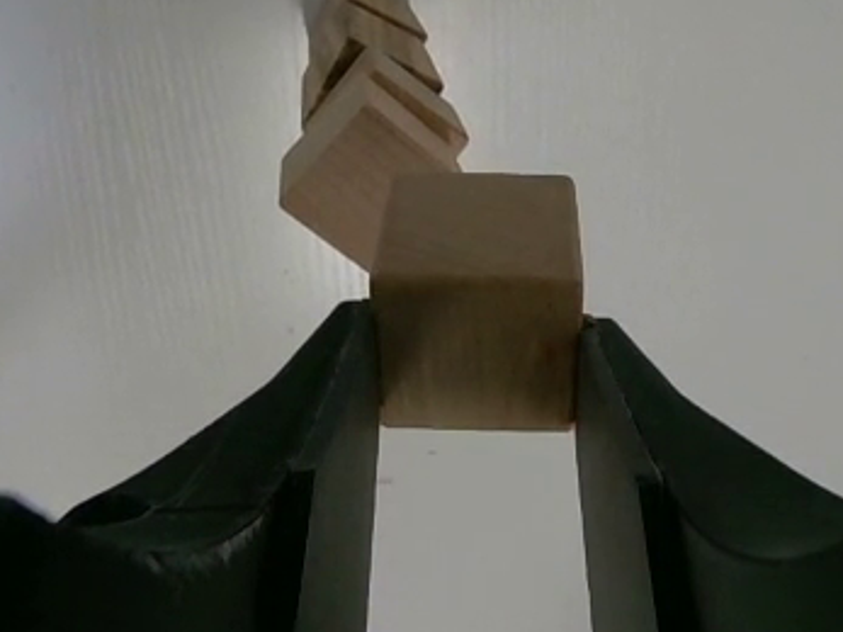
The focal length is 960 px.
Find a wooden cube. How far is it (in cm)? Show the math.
Pixel: (479, 266)
Opposite edges: (477, 176), (477, 429)
Apparent size = 429 − 176 = 253 px
True size ≈ 3.9 cm
Depth = focal length × true size / apparent size = 960 × 3.9 / 253 = 14.8 cm
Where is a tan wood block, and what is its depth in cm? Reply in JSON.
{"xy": [365, 139], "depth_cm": 20.8}
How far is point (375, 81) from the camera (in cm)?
22.8
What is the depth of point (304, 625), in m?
0.08
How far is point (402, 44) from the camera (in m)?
0.28
